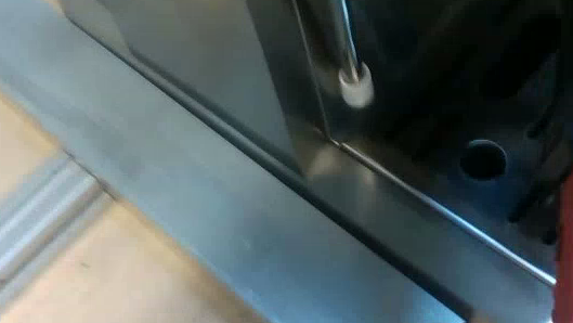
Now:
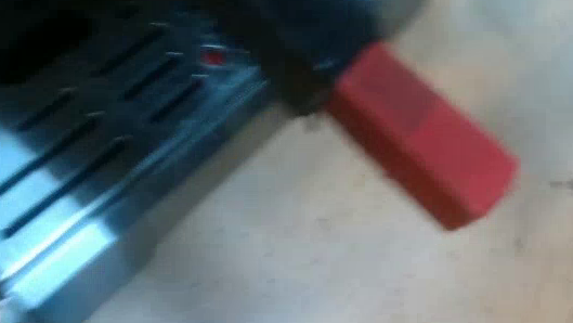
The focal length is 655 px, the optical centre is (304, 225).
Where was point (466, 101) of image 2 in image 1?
out of view
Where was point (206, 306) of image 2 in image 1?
out of view
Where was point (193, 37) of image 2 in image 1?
out of view
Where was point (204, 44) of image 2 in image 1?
out of view
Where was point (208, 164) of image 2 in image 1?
out of view
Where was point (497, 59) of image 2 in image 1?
out of view
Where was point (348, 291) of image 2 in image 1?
out of view
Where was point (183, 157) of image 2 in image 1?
out of view
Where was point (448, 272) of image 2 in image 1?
out of view
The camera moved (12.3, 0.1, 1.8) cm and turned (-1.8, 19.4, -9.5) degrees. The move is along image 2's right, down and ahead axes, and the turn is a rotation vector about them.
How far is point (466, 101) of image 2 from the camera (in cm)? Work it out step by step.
Match in image 1: out of view, so can't triangulate
Depth by eye ≈ 41.8 cm
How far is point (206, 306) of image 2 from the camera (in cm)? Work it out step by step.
Match in image 1: out of view, so can't triangulate
Depth by eye ≈ 33.0 cm
